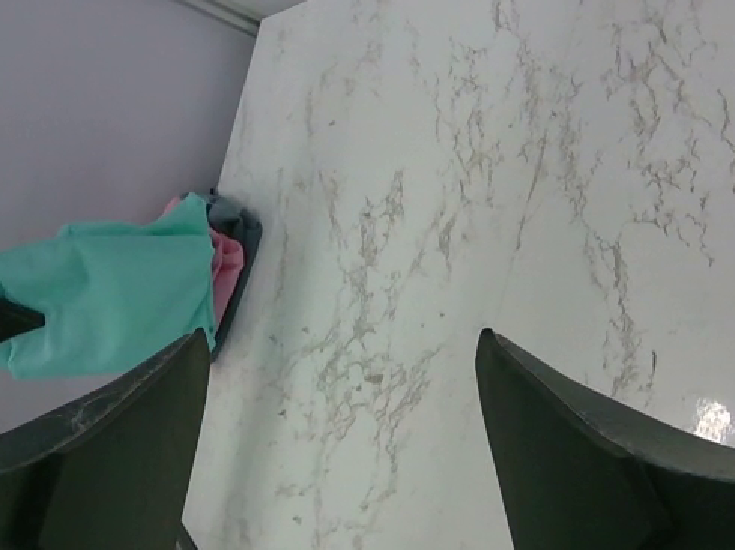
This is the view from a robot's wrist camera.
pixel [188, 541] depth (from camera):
727 mm
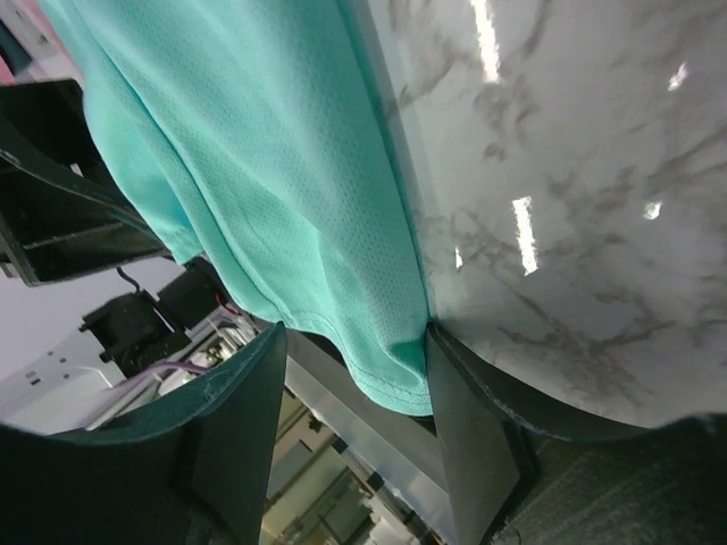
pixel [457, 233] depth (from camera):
100 mm
